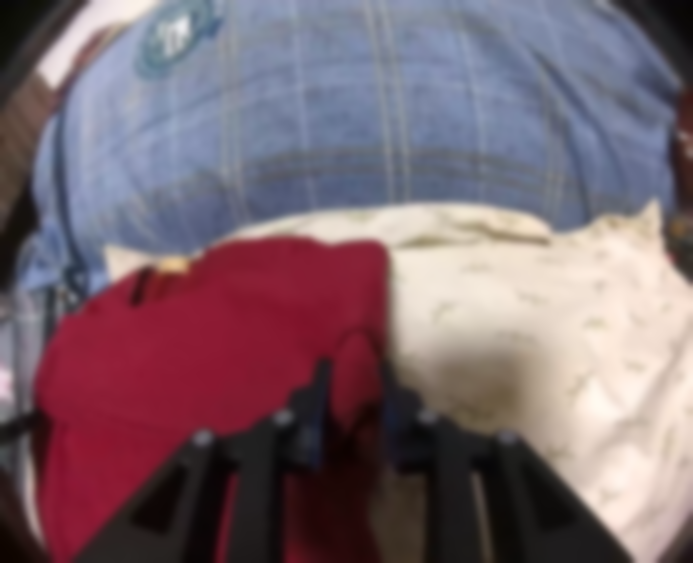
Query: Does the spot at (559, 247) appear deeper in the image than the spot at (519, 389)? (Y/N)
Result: Y.
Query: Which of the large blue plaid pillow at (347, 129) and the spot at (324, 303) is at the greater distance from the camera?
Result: The large blue plaid pillow at (347, 129).
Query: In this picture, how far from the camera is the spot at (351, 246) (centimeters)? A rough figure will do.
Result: 19 cm.
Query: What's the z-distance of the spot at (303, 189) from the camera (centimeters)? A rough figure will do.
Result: 23 cm.
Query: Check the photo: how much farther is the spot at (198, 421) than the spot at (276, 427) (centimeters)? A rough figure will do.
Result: 4 cm.
